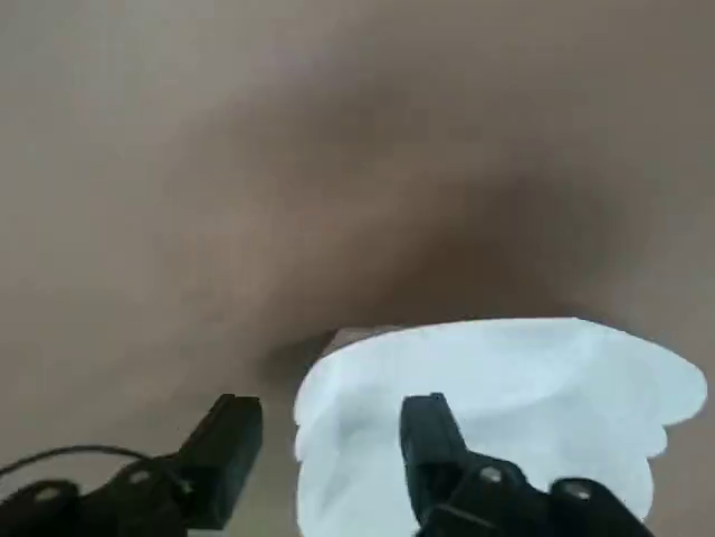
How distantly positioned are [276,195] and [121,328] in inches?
3.34

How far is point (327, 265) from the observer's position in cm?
16.6

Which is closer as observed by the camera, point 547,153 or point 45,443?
point 547,153

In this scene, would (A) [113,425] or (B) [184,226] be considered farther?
(A) [113,425]

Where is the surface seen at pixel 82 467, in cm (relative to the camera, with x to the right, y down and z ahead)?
(-13.2, 9.2, 20.3)

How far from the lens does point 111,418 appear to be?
0.19 meters

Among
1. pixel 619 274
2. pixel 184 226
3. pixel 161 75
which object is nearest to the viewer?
pixel 161 75

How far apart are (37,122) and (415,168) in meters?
0.12

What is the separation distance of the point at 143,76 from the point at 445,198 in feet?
0.35

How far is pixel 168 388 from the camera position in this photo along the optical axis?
7.35 inches

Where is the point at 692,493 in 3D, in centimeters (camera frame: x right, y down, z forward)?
(19.1, 12.7, 24.8)

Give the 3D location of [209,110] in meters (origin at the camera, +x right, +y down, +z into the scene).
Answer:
(-0.049, -0.052, 0.138)

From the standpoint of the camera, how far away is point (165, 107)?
0.450 ft

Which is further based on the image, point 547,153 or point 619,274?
point 619,274

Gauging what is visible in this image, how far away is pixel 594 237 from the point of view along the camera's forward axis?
169mm

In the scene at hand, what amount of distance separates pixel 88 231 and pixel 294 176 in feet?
0.25

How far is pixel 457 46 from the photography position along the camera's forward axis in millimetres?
135

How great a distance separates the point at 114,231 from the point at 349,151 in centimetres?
8.9

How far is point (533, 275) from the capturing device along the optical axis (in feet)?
0.57

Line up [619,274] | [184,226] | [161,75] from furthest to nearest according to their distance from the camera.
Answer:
[619,274]
[184,226]
[161,75]

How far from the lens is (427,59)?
0.14 m

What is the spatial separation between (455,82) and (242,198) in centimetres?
8.1

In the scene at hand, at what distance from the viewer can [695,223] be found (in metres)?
0.17
